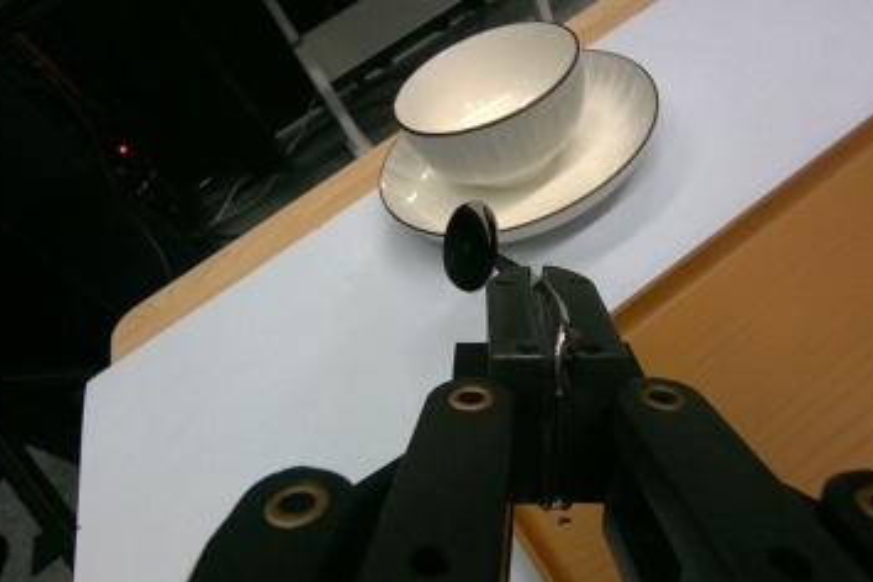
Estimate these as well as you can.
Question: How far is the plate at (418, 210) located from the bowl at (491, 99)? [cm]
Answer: 9.2 cm

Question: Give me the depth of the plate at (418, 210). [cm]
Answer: 33.3 cm

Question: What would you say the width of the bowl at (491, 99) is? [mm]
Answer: 97 mm

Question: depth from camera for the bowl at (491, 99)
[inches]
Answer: 13.9 in

